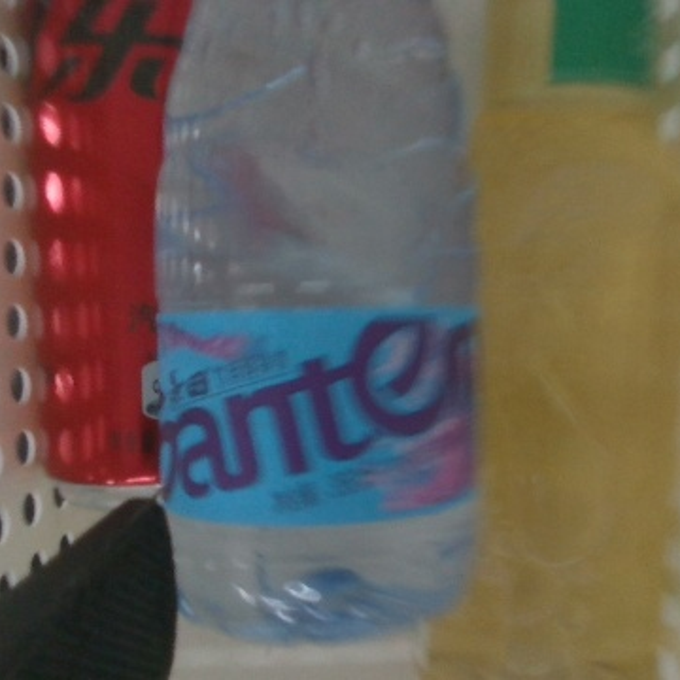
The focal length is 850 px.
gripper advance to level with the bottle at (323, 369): 4.2 cm
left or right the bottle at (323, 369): Left
